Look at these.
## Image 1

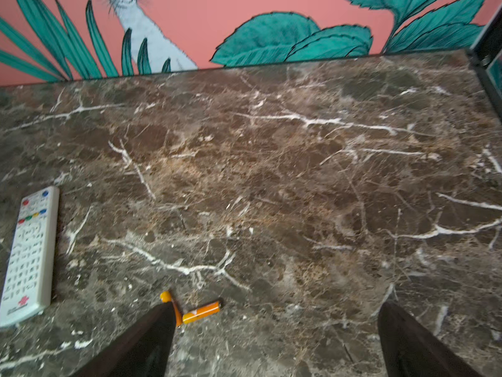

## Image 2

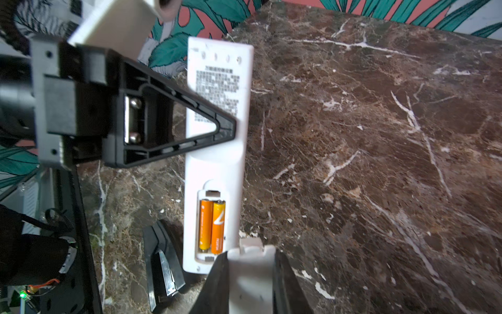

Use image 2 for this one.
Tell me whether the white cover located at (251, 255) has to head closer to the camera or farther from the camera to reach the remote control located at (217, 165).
farther
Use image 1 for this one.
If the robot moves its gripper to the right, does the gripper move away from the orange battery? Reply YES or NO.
YES
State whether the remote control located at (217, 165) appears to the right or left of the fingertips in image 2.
left
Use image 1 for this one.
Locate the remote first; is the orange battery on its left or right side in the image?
right
